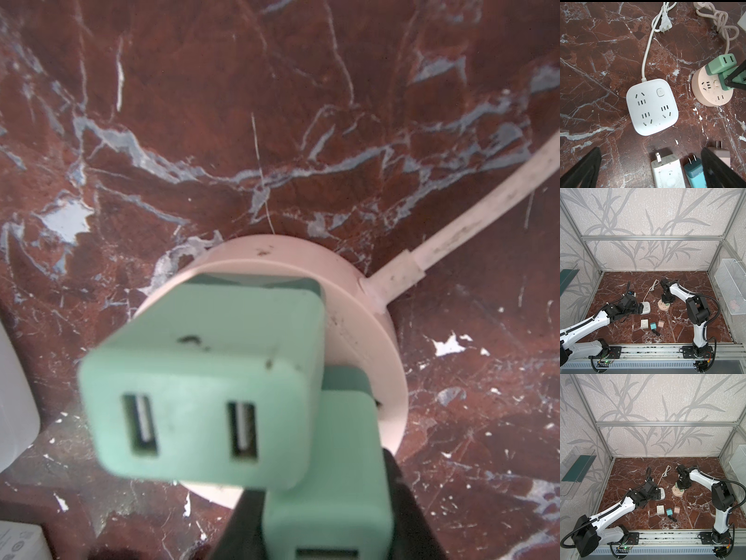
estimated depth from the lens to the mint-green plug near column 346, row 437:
7.3 centimetres.
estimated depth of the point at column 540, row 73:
8.6 centimetres.
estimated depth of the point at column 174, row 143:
11.6 centimetres.
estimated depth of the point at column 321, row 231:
11.6 centimetres.
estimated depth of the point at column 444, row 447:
13.7 centimetres.
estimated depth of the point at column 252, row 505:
7.3 centimetres.
